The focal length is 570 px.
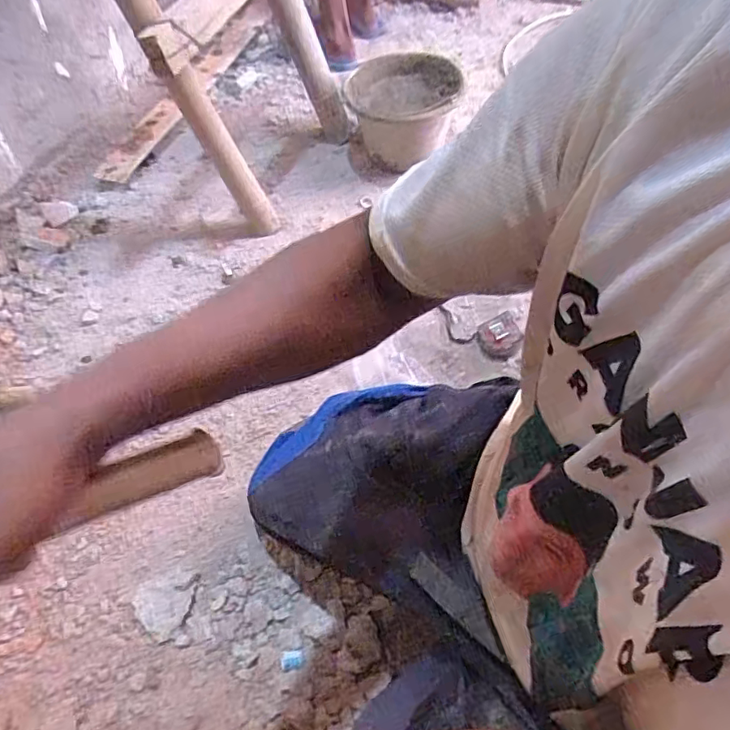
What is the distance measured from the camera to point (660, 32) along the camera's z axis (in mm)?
211

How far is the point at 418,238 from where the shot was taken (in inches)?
12.95

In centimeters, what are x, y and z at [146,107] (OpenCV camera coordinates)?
(-58.4, -68.8, 151.7)

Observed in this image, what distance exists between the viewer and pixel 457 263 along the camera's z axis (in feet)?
1.086

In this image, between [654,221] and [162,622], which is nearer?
[654,221]

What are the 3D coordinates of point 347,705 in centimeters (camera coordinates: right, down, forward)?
(-2.1, 41.8, 69.7)

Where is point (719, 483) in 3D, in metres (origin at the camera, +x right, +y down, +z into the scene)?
(0.124, 0.042, 0.199)

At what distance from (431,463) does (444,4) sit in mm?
1619

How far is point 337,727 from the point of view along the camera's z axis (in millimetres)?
682

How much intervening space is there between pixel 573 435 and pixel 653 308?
3.68 inches

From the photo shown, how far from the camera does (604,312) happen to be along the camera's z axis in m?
0.247

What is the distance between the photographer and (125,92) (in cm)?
146.1

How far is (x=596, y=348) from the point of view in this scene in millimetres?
259

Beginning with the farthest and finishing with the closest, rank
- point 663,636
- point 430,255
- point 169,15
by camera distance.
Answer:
point 169,15 → point 430,255 → point 663,636

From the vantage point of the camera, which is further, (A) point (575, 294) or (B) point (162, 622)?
(B) point (162, 622)

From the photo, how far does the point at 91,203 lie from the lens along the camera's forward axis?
124.9 cm

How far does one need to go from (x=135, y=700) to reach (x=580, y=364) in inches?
27.21

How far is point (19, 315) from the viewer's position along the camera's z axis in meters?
1.071

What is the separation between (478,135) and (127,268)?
100.9cm

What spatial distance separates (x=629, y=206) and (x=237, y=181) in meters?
1.008

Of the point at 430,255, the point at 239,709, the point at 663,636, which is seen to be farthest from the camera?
the point at 239,709

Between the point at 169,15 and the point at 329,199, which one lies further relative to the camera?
the point at 329,199

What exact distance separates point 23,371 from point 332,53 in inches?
44.36
